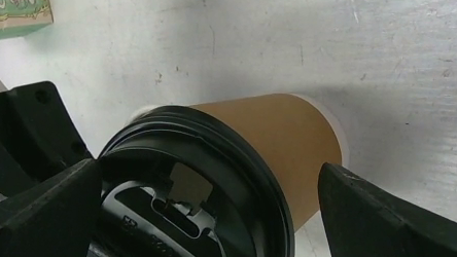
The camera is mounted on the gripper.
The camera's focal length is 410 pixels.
left/right shift for the black lid: 0.5 cm left
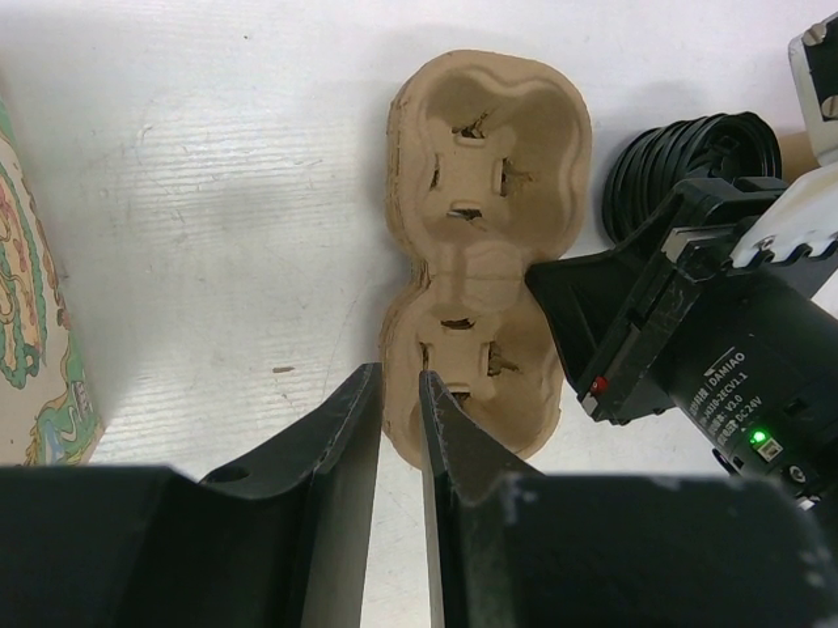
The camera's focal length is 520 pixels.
left/right shift for the brown pulp cup carrier: 4.2 cm right
